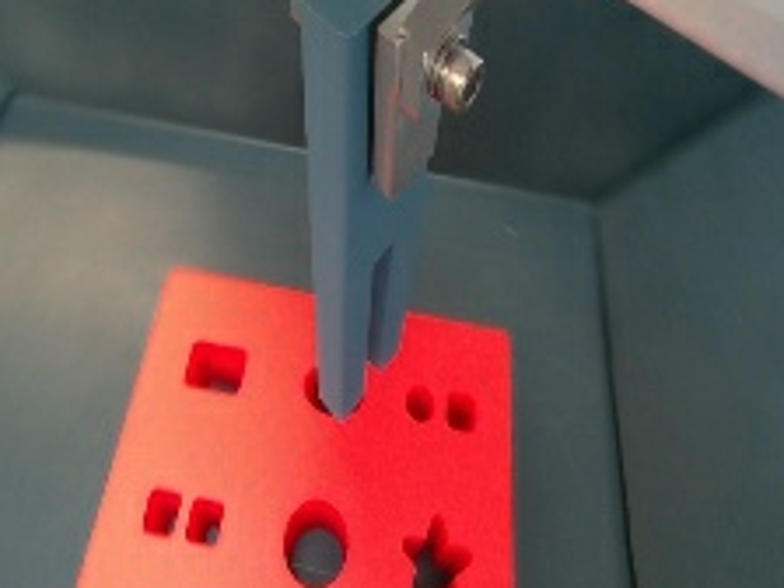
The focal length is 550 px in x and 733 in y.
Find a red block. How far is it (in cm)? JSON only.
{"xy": [225, 456], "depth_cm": 31.2}
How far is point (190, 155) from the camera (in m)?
0.474
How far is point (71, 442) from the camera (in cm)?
36.2
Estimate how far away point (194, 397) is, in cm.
32.7
